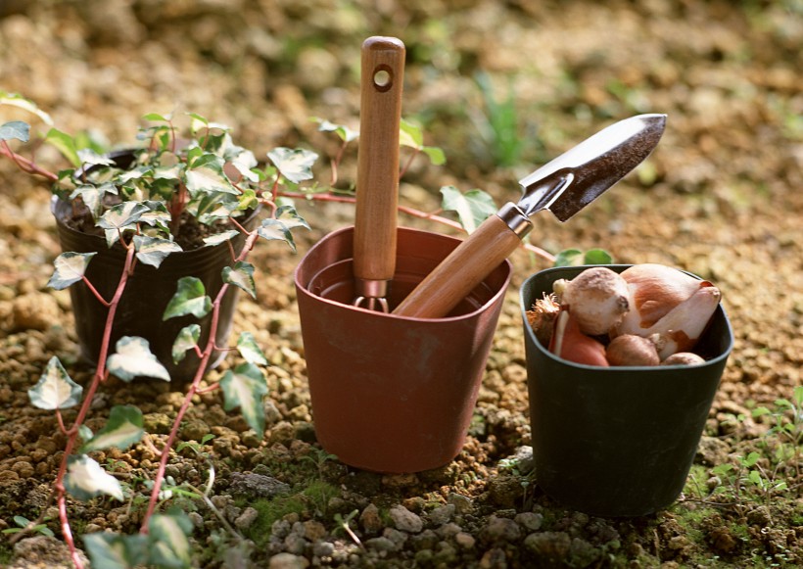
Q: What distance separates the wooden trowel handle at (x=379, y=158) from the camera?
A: I'd say 80.3cm.
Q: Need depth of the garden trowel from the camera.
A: Somewhere near 79.9cm.
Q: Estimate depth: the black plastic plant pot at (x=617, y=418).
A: The depth is 76.1cm.
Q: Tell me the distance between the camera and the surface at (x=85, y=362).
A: That's 92.6cm.
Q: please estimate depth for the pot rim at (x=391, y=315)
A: 77.5cm from the camera.
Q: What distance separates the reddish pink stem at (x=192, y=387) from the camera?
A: The camera is 75.4cm from the reddish pink stem at (x=192, y=387).
